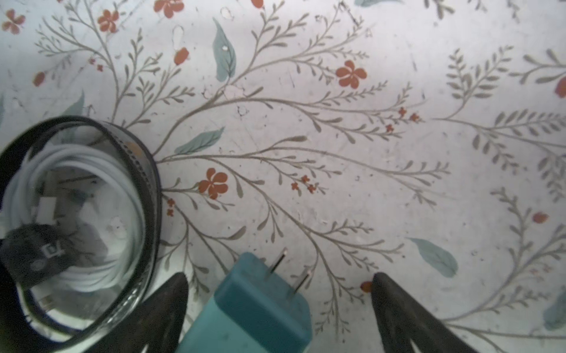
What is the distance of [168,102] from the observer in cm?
10.7

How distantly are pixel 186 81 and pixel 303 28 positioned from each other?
68 millimetres

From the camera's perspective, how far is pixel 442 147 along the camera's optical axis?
9.9cm

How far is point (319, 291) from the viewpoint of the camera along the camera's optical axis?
3.94 inches

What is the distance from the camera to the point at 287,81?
0.104 meters

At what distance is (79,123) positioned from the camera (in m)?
0.105

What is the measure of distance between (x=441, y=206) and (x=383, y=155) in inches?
1.46

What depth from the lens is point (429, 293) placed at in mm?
97

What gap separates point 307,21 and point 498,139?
112 mm

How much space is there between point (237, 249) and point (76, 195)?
9.4cm

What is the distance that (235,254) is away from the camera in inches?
4.04

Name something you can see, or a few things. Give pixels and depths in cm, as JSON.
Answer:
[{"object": "teal plug adapter", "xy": [254, 305], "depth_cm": 7.5}]

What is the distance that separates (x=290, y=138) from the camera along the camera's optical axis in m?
0.103

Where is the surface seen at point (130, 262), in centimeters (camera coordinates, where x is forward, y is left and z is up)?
(10.4, 7.9, -4.4)

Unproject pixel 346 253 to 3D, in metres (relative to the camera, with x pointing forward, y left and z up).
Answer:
(0.100, -0.033, -0.038)
